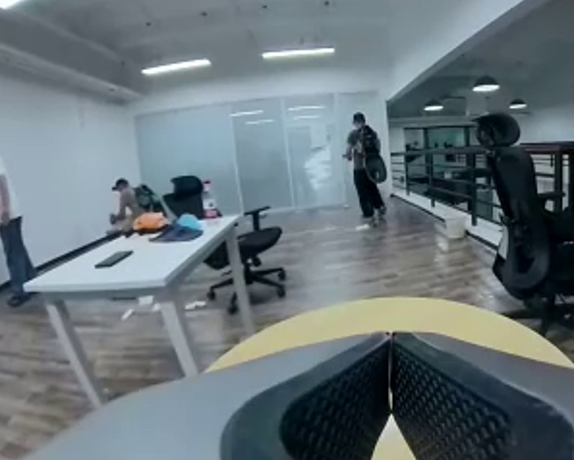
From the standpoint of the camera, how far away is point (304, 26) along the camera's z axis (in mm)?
4879

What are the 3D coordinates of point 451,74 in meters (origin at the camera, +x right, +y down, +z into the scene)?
(3.339, -3.362, 4.978)

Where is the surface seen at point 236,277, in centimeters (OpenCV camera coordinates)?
(-29.4, 27.4, 178.0)

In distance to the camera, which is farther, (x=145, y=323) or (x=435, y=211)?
(x=435, y=211)

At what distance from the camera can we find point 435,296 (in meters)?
1.91

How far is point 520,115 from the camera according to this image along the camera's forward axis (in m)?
4.88

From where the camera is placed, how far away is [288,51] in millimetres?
4622

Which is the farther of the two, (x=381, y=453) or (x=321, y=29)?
(x=321, y=29)

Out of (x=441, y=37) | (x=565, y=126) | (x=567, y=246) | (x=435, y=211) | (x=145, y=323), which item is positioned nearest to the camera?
(x=567, y=246)

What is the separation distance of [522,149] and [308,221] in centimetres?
426.3

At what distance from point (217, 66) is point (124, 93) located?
6.290ft

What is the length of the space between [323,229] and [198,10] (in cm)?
425.5

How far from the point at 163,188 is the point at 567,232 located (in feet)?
22.47

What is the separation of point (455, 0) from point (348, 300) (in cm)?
332.5

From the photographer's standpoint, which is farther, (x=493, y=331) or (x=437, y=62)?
(x=437, y=62)

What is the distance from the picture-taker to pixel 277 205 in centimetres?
637.1

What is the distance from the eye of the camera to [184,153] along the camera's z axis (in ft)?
20.53

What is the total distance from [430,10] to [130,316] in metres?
4.80

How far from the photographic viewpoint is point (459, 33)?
2.35 m

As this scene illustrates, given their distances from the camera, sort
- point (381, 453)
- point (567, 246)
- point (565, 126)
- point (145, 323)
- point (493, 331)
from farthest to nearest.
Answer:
1. point (565, 126)
2. point (145, 323)
3. point (567, 246)
4. point (493, 331)
5. point (381, 453)

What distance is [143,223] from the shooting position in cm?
160.6

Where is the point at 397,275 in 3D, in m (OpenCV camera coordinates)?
(0.927, 0.416, 2.411)

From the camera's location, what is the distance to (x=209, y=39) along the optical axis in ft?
17.64
